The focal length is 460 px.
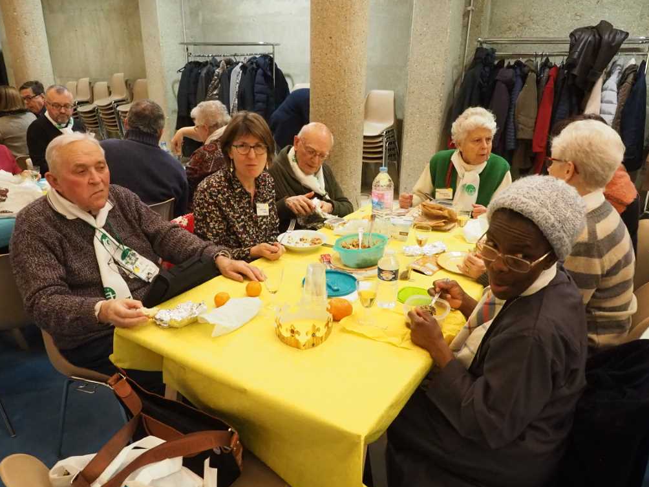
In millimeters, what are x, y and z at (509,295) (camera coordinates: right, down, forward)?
(549, 154, 1354)

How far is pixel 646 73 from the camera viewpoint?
16.0 feet

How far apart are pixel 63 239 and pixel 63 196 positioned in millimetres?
195

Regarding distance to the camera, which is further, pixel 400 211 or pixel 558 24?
pixel 558 24

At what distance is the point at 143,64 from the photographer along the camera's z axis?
8.48m

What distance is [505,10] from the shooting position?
5496 millimetres

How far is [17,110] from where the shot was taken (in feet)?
15.7

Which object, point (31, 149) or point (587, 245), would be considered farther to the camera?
point (31, 149)

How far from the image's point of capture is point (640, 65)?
4.58m

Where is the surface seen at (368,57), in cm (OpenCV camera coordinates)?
(63, -270, 661)

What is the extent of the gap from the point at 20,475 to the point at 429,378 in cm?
127

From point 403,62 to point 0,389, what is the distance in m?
5.85

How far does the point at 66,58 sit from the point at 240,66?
520 centimetres

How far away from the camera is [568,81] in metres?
4.75

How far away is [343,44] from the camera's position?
147 inches

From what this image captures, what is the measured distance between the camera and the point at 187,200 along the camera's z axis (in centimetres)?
341

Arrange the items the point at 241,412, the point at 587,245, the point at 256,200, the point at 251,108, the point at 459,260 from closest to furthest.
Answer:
1. the point at 241,412
2. the point at 587,245
3. the point at 459,260
4. the point at 256,200
5. the point at 251,108

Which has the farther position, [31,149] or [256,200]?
[31,149]

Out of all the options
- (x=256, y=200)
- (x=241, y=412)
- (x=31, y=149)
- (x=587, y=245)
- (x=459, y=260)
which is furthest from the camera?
(x=31, y=149)

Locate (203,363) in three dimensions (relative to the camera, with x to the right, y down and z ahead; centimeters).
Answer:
(-37, 37, 141)

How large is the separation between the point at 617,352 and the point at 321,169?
224cm

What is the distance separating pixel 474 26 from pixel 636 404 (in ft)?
17.8

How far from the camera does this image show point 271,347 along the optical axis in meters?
1.49
